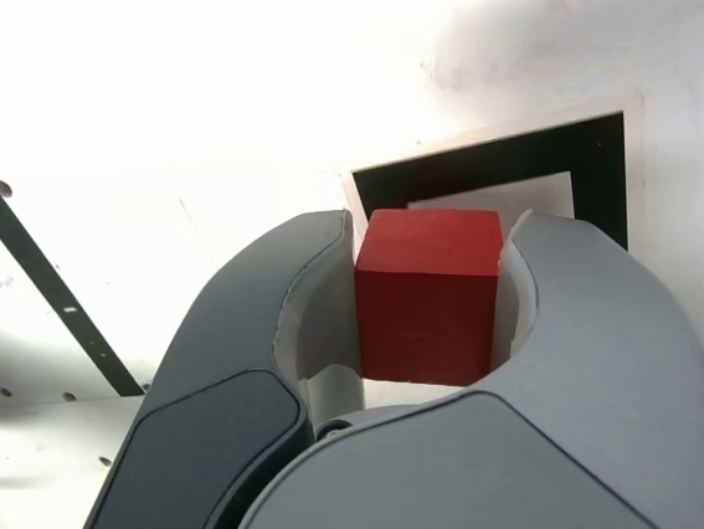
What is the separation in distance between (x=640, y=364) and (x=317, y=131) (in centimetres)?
14.6

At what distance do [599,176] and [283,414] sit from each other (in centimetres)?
15.5

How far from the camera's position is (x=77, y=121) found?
0.662ft

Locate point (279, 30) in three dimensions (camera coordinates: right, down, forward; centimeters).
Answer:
(-2.5, -8.2, 16.8)

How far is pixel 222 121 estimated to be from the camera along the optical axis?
19.0cm

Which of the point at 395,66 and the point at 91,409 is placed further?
the point at 91,409

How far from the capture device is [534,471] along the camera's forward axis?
5.4cm

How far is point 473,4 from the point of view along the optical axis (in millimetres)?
153

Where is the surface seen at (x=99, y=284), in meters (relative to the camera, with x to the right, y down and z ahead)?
(-0.132, 0.011, 0.252)

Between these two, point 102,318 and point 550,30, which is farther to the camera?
point 102,318

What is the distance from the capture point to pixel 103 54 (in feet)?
0.604

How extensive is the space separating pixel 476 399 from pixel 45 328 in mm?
291

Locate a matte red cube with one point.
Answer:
[428,296]

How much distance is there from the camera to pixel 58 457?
359 millimetres

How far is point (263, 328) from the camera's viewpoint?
0.274 feet

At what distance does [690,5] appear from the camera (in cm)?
14.3

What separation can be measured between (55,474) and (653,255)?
0.429m

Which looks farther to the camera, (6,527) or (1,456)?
(6,527)
